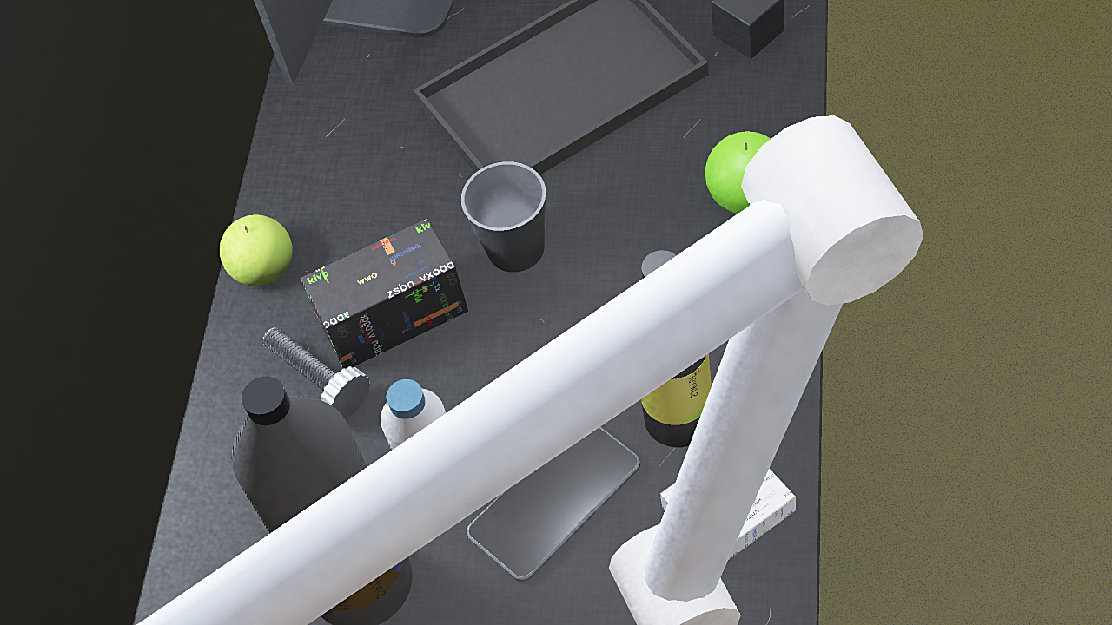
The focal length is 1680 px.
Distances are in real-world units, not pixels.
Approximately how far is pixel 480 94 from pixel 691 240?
28.0 cm

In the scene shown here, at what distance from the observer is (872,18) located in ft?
9.176

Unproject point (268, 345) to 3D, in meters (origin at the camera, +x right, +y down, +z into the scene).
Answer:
(-0.259, 0.030, 1.510)

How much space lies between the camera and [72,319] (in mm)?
1739

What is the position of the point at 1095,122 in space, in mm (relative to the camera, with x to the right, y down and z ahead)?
(846, -298, 2627)

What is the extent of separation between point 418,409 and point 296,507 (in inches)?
7.68

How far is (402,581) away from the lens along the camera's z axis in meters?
1.369

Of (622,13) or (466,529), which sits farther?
(622,13)

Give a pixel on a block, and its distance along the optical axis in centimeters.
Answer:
(748, 23), 161.9 centimeters

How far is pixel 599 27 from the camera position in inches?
67.04

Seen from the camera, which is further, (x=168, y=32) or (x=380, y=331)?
(x=168, y=32)

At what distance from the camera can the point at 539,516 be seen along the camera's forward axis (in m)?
1.405

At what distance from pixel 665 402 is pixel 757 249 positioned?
54.6 cm

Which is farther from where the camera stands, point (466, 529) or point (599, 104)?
point (599, 104)

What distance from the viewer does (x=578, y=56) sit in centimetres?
168.5

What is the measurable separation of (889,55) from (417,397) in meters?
1.614

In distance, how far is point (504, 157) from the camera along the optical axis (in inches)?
63.99

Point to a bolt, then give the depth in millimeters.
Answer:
(333,384), 1455 millimeters

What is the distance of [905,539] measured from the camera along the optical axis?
228.5 centimetres
